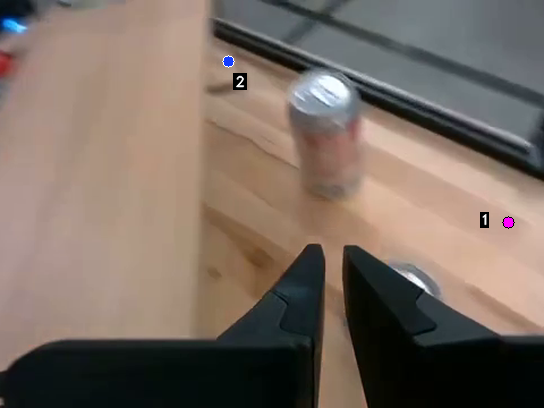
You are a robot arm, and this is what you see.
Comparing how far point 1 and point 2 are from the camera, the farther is point 2.
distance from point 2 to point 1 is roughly 371 millimeters
